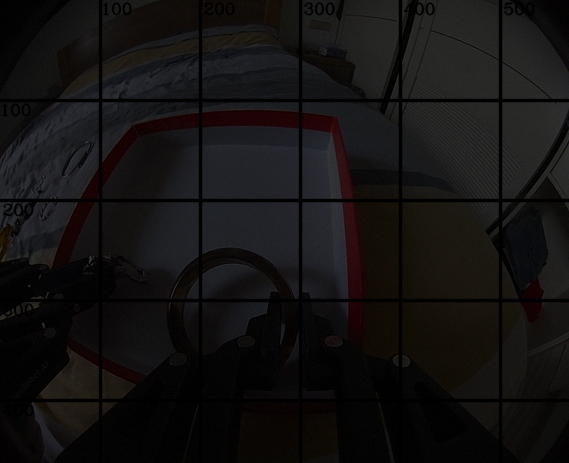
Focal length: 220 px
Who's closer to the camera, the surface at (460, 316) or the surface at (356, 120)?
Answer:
The surface at (460, 316)
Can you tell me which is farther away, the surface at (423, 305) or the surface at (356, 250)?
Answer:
The surface at (423, 305)
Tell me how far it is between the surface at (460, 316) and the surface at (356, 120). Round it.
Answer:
27 cm
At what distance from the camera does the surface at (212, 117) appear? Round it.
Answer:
17 cm
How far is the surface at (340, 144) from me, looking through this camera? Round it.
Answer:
15 cm
